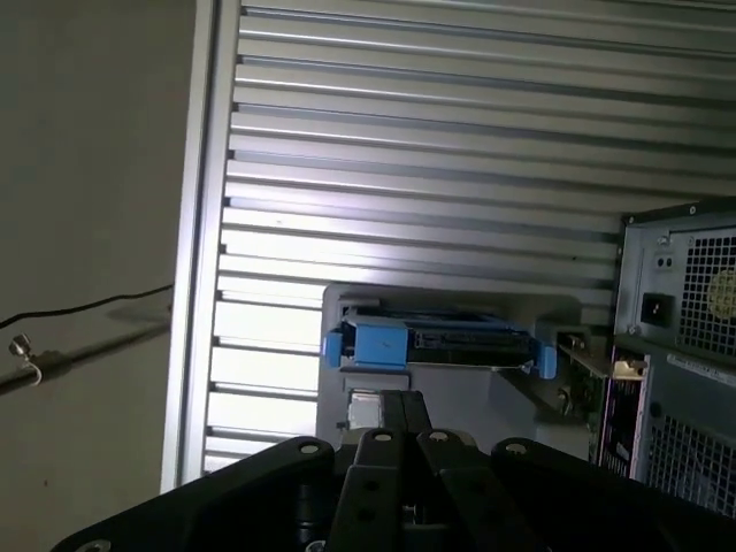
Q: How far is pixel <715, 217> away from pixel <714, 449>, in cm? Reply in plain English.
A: The real-world distance between pixel <715, 217> and pixel <714, 449> is approximately 14.0 centimeters.
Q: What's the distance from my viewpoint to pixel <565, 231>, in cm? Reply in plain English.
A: The distance from the camera to pixel <565, 231> is 38.2 centimeters.
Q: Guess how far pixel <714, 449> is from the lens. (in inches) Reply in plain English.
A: The depth of pixel <714, 449> is 10.3 inches.
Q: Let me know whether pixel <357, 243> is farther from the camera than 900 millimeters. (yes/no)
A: No
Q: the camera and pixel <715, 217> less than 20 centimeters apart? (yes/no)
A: No
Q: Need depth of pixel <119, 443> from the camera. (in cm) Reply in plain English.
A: Pixel <119, 443> lies at roughly 120.4 centimeters from the camera.
